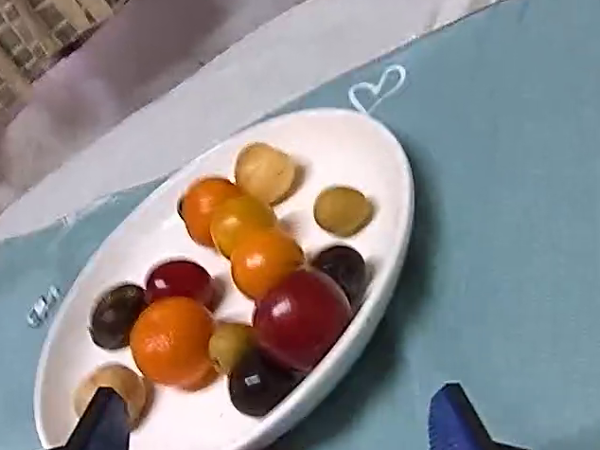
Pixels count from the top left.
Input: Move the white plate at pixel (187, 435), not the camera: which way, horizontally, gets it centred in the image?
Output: right
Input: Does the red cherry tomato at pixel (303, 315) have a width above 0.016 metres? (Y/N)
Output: Y
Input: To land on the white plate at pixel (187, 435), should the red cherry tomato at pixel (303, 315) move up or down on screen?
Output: down
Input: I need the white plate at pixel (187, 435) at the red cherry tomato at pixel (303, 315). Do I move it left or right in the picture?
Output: right
